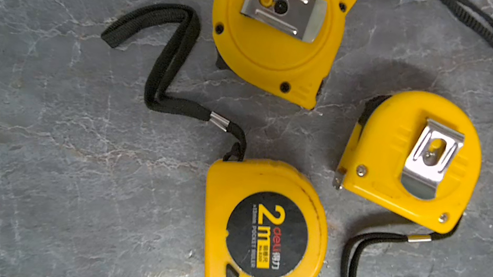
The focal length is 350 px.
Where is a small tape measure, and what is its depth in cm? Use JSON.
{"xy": [411, 163], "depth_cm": 15.6}
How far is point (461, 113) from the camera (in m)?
0.161
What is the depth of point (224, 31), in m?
0.151
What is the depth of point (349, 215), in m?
0.179
